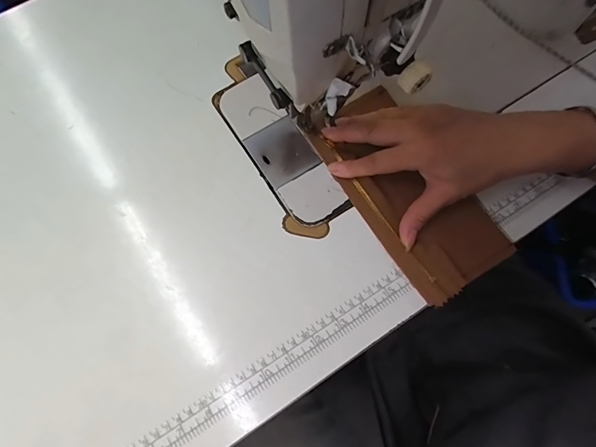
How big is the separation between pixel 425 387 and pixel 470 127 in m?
0.342

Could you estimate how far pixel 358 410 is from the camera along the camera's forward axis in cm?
38.9

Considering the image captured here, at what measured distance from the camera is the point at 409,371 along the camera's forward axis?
46.4 cm

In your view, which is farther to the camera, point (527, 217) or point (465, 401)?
point (465, 401)

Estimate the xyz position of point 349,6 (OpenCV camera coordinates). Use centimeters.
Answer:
(2.6, -10.9, 17.3)

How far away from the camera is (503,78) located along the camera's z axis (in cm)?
40.9

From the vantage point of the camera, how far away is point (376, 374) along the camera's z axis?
0.425 m

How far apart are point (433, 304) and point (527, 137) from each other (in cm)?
15.1

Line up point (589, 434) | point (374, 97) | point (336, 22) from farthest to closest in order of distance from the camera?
1. point (374, 97)
2. point (589, 434)
3. point (336, 22)

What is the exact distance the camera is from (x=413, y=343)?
0.477m

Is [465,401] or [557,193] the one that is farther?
[465,401]

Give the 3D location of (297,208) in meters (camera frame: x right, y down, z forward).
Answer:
(-0.001, -0.014, 0.330)

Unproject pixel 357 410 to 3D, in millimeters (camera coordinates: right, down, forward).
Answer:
(67, 212, 388)

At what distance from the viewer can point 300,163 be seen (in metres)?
0.344

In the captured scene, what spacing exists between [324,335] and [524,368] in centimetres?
30.1

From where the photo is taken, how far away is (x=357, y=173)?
0.318 metres

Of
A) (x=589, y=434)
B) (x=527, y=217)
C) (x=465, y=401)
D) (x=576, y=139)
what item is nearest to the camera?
(x=589, y=434)

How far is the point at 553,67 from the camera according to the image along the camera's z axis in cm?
38.1

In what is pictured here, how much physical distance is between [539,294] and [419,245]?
0.254m

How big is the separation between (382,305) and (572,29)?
363 millimetres

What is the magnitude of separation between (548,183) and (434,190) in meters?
0.125

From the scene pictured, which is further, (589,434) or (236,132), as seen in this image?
(236,132)

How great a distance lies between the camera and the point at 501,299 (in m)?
0.456
